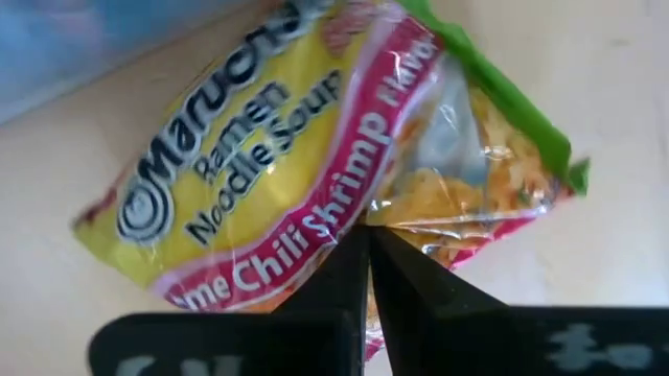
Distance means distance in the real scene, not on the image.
point (475, 191) / point (613, 97) distance - 6 cm.
dist point (346, 235) to point (283, 151) - 3 cm.
point (475, 191) depth estimate - 10 cm.
point (346, 235) z distance from camera - 10 cm.
